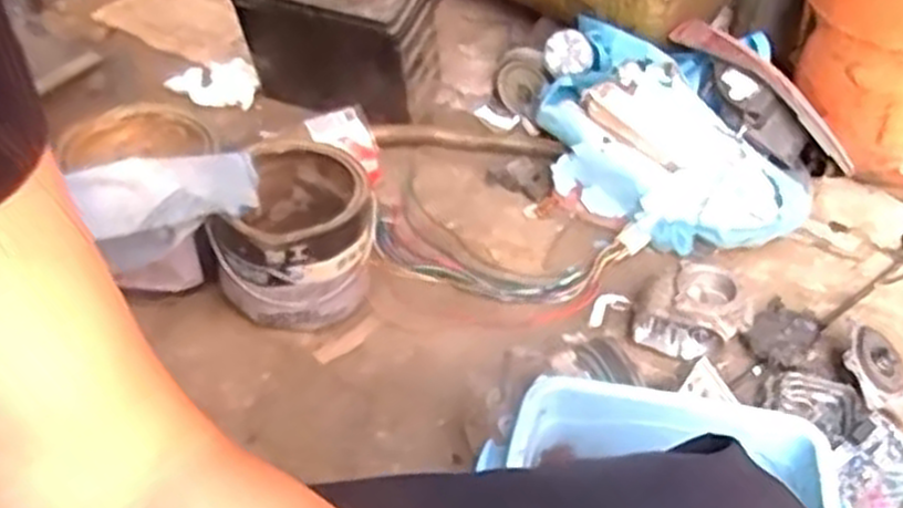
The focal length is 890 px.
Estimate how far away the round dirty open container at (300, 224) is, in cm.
99.1
